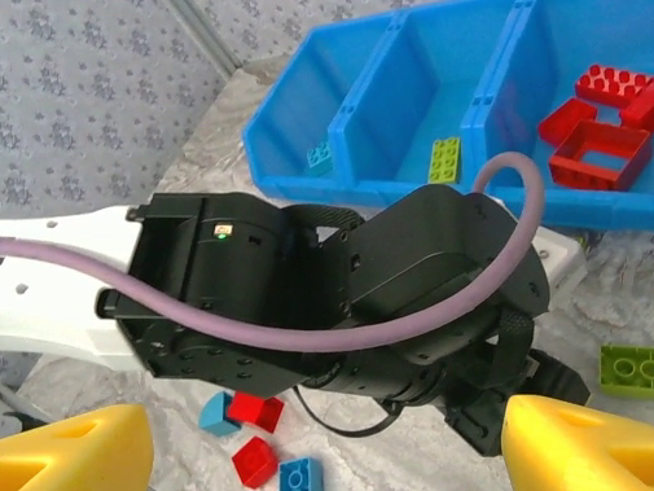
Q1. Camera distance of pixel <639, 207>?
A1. 38.3cm

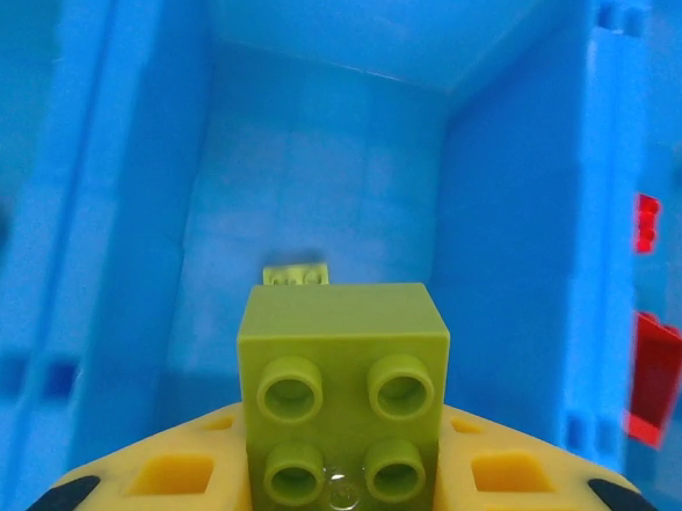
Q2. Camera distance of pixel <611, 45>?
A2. 15.0cm

